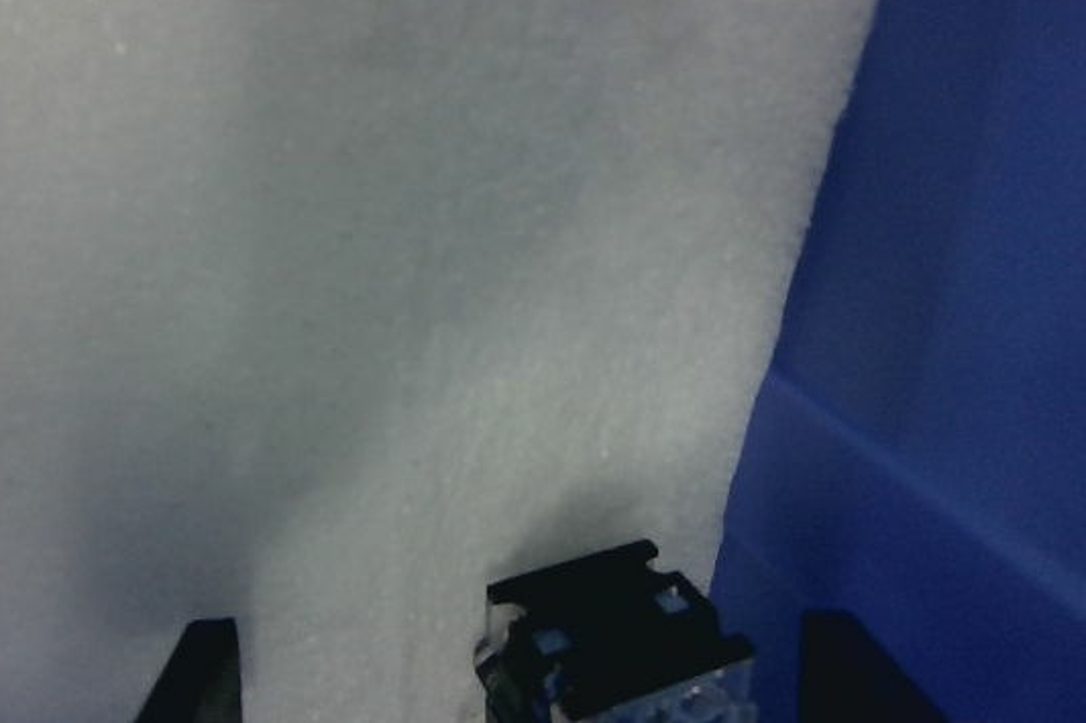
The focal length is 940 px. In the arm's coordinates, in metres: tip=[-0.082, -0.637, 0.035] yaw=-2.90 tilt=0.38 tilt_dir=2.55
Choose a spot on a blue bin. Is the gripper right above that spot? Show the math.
Blue bin: at (907, 493)
Where the gripper would land: (512, 641)
Error right in the image ≈ 0.062 m
Error up in the image ≈ 0.027 m
Image right, in the arm's axes = (cos(yaw), sin(yaw)) = (cos(-2.90), sin(-2.90)) = (-0.971, -0.239)
Image up, in the arm's axes = (-sin(yaw), cos(yaw)) = (0.239, -0.971)
Move = error right · image right + error up · image up = 0.062 · (-0.971, -0.239) + 0.027 · (0.239, -0.971) = (-0.054, -0.041) m
Goal = tip + move = (-0.082, -0.637) + (-0.054, -0.041) = (-0.136, -0.678) m
Length of the move = √((-0.054)² + (-0.041)²) = 0.068 m
Lined up (within 0.02 m)? 0.068 ≥ 0.02, so no
